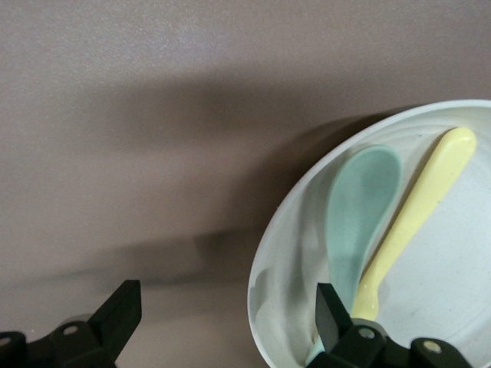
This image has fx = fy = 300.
the plate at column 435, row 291 from gripper fingertips - 144 mm
L/R offset from the jaws to the green spoon at column 365, row 185 - right 71 mm
